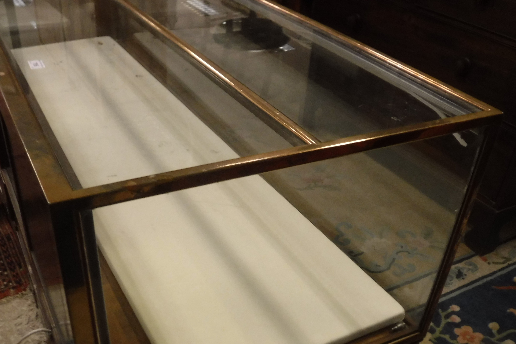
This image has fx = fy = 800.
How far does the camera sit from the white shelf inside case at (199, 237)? about 4.1 feet
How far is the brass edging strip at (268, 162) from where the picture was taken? about 2.9 feet
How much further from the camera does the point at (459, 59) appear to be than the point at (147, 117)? about 1.9 feet
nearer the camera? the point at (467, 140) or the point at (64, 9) the point at (467, 140)
